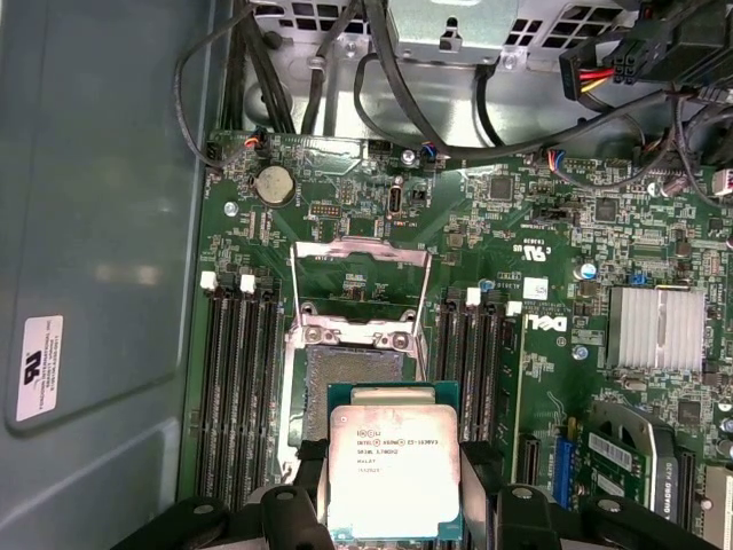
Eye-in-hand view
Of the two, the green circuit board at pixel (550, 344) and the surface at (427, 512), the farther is the green circuit board at pixel (550, 344).
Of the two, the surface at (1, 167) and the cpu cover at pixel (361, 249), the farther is the cpu cover at pixel (361, 249).
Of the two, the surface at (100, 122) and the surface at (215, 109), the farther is the surface at (215, 109).
